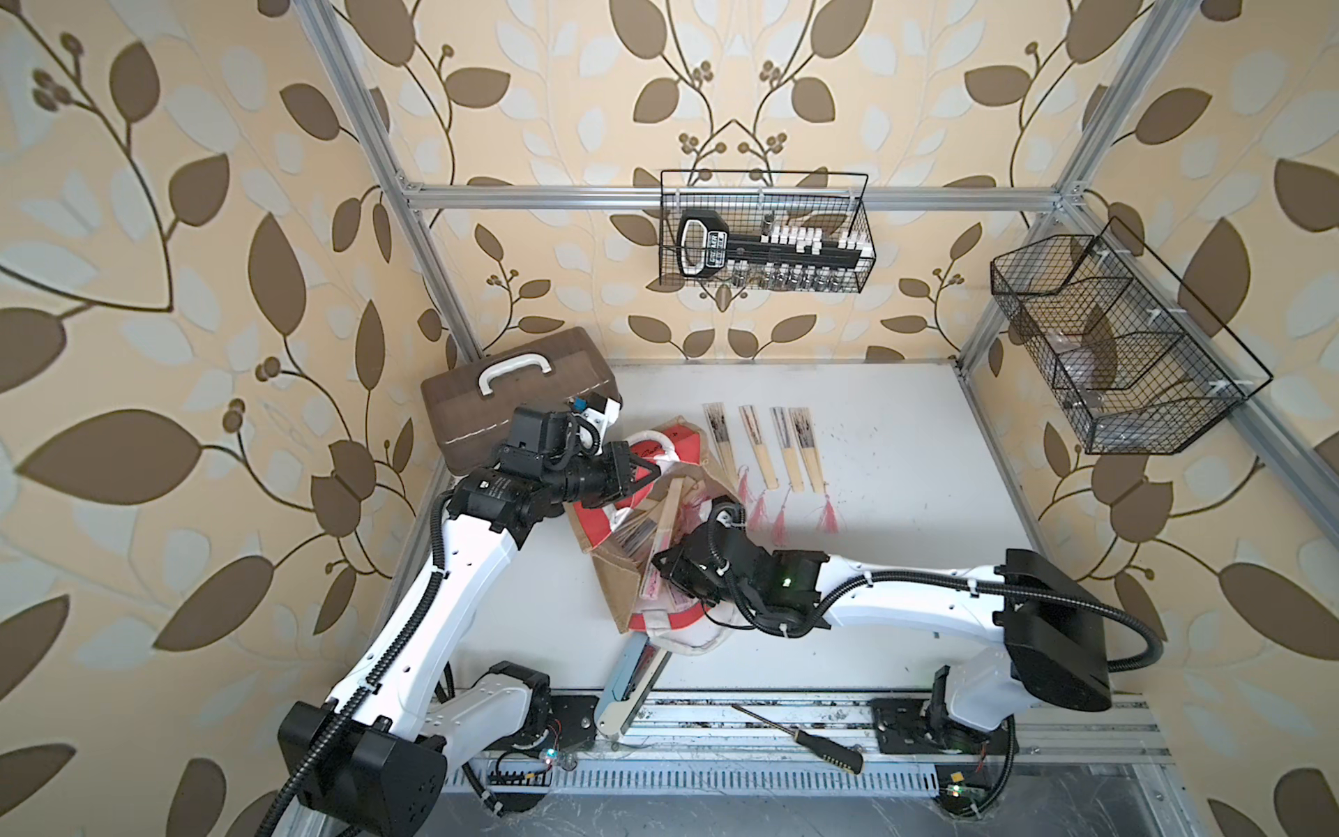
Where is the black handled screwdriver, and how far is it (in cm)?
(840, 755), 71.0 cm
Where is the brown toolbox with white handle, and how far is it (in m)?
(476, 401), 0.893 m
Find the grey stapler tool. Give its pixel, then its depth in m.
(641, 666), 0.784 m
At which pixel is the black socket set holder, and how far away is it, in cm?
(706, 247), 85.3 cm
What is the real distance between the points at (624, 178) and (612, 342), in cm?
39.4
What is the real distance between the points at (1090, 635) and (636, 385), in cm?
95.5
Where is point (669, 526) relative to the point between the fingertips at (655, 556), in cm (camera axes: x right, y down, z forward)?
1.9, -4.1, 2.6
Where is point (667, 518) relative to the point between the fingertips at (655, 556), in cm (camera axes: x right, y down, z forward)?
1.5, -4.9, 4.5
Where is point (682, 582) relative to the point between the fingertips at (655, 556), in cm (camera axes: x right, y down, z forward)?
4.2, 0.7, -9.6
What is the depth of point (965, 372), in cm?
124.9
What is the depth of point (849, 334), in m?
1.192
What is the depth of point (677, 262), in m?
0.875
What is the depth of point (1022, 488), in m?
1.063
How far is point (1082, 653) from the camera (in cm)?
42.8
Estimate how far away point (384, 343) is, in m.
0.920
